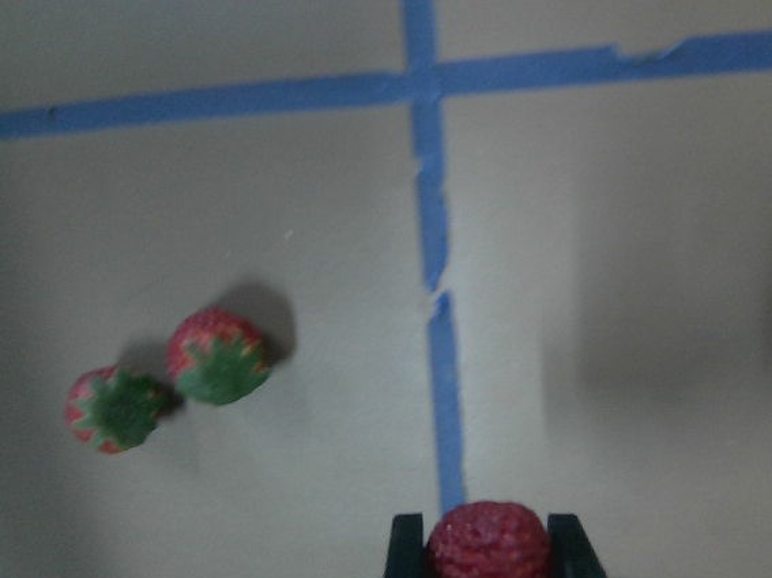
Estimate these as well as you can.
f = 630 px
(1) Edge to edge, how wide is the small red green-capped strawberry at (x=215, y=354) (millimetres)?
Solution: 31
